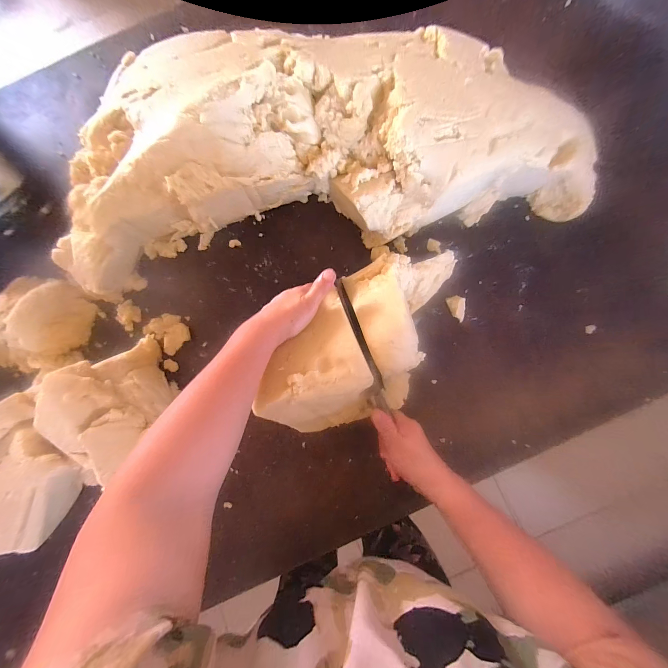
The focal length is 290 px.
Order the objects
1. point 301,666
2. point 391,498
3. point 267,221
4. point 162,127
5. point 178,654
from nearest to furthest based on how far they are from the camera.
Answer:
1. point 178,654
2. point 301,666
3. point 162,127
4. point 391,498
5. point 267,221

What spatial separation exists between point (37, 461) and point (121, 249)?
0.35 meters

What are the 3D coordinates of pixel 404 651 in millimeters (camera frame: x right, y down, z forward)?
(54, 241, 219)

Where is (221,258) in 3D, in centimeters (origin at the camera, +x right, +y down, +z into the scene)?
(-21.5, -14.4, 55.2)

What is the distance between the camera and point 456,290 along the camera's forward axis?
1.702ft

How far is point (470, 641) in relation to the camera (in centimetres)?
22.4

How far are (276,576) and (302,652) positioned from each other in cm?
31.9

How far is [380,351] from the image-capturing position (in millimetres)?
398

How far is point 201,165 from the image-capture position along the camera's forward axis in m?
0.40

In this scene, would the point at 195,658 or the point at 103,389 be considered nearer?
the point at 195,658

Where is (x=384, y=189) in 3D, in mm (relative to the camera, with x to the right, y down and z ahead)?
(77, -218, 437)

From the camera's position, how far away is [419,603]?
26.1 centimetres

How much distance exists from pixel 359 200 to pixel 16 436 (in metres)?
0.64

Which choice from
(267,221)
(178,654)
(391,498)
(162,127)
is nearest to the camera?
(178,654)

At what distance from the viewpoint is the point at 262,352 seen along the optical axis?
33.4 centimetres

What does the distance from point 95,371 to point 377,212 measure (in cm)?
48.4

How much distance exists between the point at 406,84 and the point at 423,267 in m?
0.26

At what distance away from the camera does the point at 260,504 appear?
500 mm

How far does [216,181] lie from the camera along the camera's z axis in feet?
1.36

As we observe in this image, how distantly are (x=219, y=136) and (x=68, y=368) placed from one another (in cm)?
38.0

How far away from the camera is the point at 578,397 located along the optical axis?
48.0 cm

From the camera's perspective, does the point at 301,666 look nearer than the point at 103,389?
Yes

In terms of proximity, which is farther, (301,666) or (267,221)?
(267,221)
